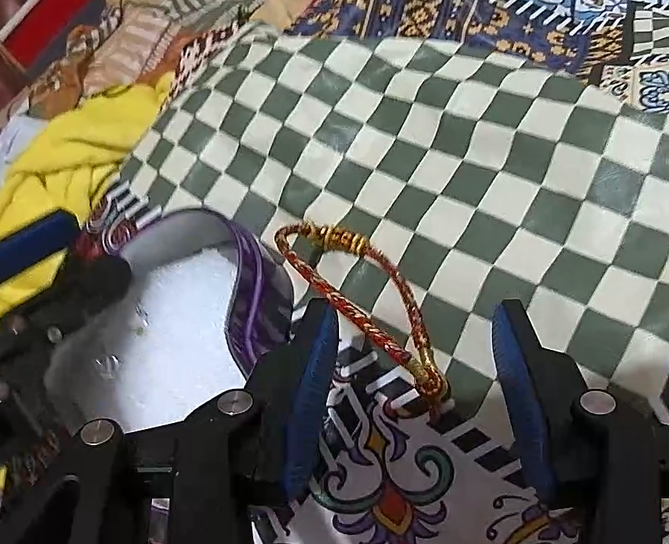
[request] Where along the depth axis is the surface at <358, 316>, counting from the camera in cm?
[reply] The surface at <358, 316> is at a depth of 14.9 cm.
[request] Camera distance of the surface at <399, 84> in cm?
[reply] Seen from the camera, the surface at <399, 84> lies at a depth of 16.9 cm.
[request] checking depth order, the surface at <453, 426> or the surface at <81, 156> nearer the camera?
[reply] Between the surface at <453, 426> and the surface at <81, 156>, the one that comes first in depth is the surface at <453, 426>.
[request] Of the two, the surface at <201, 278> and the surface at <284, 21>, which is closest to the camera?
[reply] Between the surface at <201, 278> and the surface at <284, 21>, the lens is nearest to the surface at <201, 278>.
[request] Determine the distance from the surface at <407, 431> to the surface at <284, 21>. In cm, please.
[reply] As the crow flies, the surface at <407, 431> to the surface at <284, 21> is 34.9 cm.
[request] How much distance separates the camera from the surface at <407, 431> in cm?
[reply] The range from the camera to the surface at <407, 431> is 13.9 cm.
